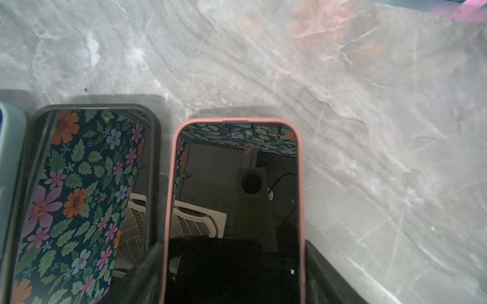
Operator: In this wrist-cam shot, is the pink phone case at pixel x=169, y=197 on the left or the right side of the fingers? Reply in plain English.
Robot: From what I can see, left.
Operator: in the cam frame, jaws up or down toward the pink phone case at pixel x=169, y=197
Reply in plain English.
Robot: The answer is up.
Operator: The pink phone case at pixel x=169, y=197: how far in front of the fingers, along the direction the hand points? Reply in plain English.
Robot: That'd be 1.3 cm.
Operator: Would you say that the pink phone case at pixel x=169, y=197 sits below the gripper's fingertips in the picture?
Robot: No.
